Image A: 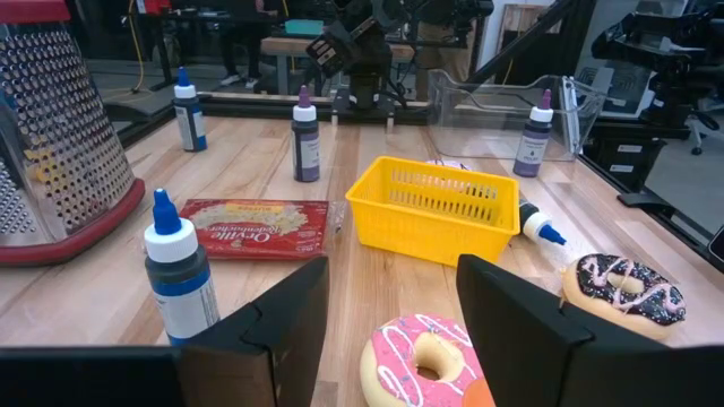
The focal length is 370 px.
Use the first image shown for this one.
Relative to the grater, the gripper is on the right.
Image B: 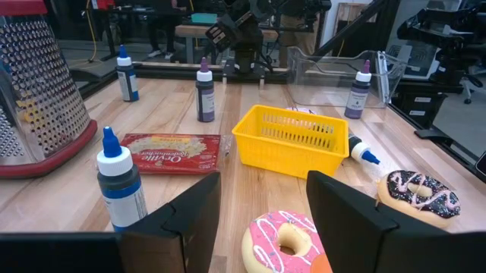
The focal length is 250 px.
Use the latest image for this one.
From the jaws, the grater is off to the left as seen in the photo.
